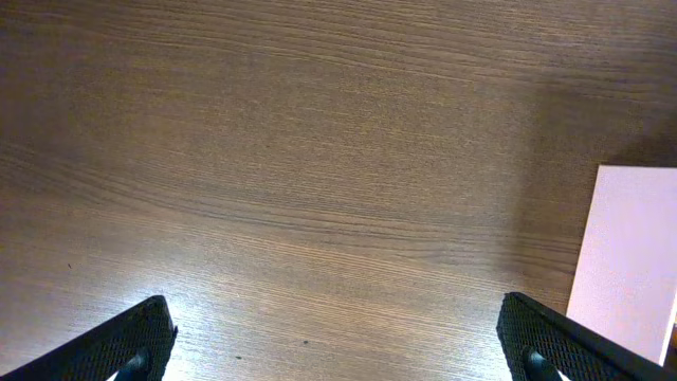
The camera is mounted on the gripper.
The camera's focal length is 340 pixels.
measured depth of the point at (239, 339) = 36 cm.
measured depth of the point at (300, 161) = 33 cm.
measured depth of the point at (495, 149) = 31 cm.
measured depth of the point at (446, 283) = 33 cm.
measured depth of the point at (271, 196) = 34 cm.
